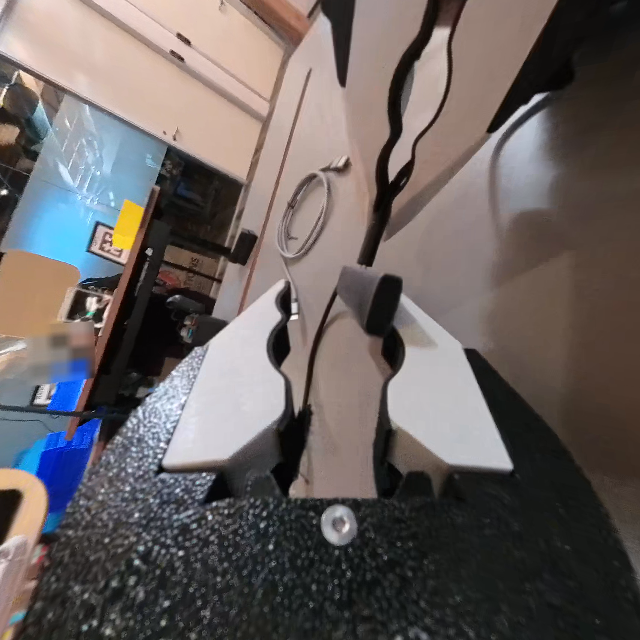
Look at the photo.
Which one is deeper in the image, the grey hub at 365,297 or the small black box at 244,245? Answer in a sentence. -> The small black box is the more distant one.
Which one is deeper in the image, point 18,285 or point 242,639? Answer in a sentence. -> Point 18,285 is the more distant one.
Which one is deeper in the image, point 88,187 or the grey table at 560,305? Answer in a sentence. -> Point 88,187 is the more distant one.
